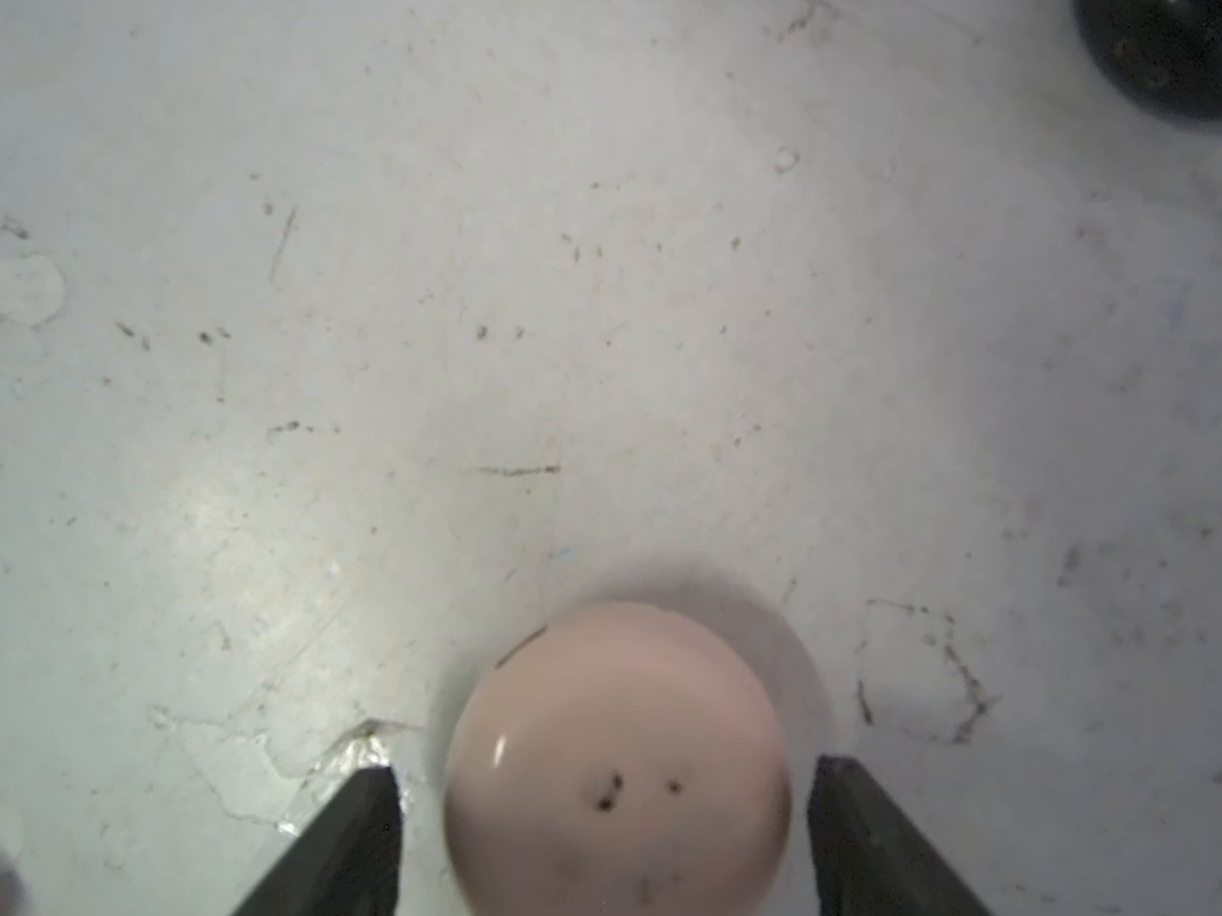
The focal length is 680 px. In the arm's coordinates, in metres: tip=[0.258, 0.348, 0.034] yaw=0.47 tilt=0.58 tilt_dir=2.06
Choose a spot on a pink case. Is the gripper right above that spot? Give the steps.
Pink case: at (616, 843)
Going straight down, the gripper lands at: (601, 803)
Offset right in the image ≈ 0.002 m
Offset up in the image ≈ -0.002 m
Image right, in the arm's axes = (cos(yaw), sin(yaw)) = (cos(0.47), sin(0.47)) = (0.892, 0.453)
Image up, in the arm's axes = (-sin(yaw), cos(yaw)) = (-0.453, 0.892)
Move = offset right × image right + offset up × image up = 0.002 × (0.892, 0.453) + (-0.002) × (-0.453, 0.892) = (0.003, -0.001) m
Goal = tip + move = (0.258, 0.348) + (0.003, -0.001) = (0.261, 0.347) m
Distance to move = √(0.003² + (-0.001)²) = 0.003 m
Lined up (within 0.02 m)? 0.003 < 0.02, so yes
